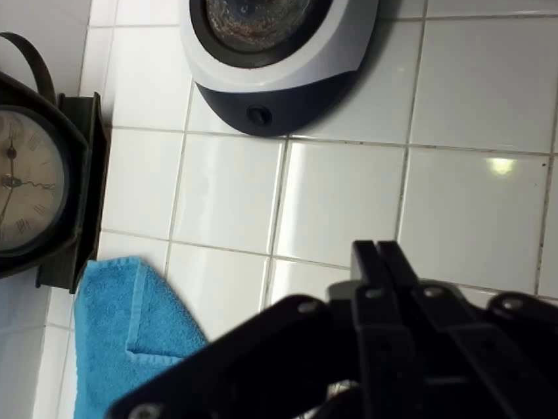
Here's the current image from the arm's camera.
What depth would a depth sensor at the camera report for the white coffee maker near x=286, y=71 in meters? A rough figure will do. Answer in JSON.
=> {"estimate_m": 0.40}
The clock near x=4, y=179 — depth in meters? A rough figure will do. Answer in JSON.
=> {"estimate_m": 0.43}
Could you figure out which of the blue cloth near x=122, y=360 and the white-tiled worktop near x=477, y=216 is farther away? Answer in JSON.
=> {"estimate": "blue cloth"}
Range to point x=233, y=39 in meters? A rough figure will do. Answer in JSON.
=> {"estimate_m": 0.43}
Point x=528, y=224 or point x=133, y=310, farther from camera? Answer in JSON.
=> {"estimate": "point x=133, y=310"}
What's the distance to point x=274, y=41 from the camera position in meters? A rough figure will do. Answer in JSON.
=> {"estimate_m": 0.41}
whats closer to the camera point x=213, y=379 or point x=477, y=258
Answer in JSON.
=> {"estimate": "point x=213, y=379"}
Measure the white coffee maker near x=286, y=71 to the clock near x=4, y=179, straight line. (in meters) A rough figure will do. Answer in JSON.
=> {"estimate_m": 0.27}
